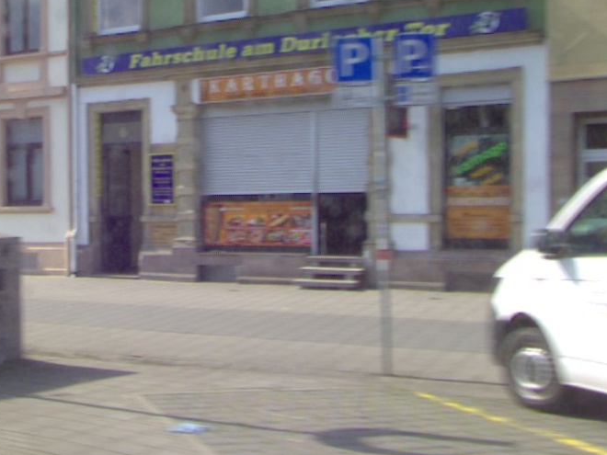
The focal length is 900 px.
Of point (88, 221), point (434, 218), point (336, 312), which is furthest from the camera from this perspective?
point (88, 221)

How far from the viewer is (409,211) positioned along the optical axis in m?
16.5

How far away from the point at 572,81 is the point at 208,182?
6.71m

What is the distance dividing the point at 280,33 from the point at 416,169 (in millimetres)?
3481

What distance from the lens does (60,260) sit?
18804mm

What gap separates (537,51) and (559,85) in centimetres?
62

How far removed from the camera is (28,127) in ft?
62.9

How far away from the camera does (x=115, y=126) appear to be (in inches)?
734

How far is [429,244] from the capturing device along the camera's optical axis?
16554 millimetres

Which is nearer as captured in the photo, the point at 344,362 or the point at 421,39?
the point at 344,362

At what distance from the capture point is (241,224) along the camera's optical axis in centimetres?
1777

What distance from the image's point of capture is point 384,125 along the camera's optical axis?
16496mm

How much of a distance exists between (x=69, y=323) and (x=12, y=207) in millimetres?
7708

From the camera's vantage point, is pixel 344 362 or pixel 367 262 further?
pixel 367 262

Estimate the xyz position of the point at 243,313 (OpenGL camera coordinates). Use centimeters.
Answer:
(-93, -125, -1373)

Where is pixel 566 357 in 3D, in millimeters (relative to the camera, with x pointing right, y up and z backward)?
(1775, -869, -6795)

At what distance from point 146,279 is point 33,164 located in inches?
151

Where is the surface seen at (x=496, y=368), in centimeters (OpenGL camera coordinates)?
(146, -105, -751)

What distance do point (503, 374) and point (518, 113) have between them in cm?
887

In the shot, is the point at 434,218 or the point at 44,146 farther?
the point at 44,146

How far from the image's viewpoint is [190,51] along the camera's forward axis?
17.6 meters

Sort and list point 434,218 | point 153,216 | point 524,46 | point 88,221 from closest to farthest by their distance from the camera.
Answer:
point 524,46, point 434,218, point 153,216, point 88,221

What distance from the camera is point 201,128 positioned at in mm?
18007
